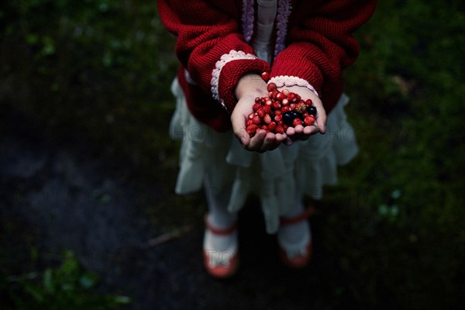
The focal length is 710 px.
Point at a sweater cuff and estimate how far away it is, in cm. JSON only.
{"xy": [233, 75], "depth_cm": 101.6}
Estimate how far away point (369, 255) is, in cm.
155.2
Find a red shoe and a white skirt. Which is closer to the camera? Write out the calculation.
Red shoe: pixel (222, 258), depth ~ 150.6 cm
White skirt: pixel (256, 166), depth ~ 126.4 cm
Depths: 126.4 < 150.6
Closer to the camera: white skirt
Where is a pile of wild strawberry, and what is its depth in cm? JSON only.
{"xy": [280, 111], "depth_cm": 98.7}
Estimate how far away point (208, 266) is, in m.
1.519
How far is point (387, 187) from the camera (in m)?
1.621
